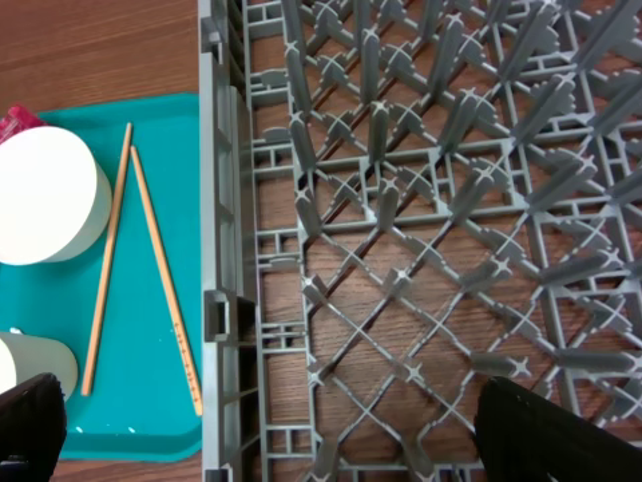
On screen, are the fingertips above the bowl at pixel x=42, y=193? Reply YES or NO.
NO
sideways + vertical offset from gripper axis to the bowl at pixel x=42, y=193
left 20.2 centimetres / down 5.0 centimetres
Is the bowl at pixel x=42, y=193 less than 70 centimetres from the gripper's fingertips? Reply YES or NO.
YES
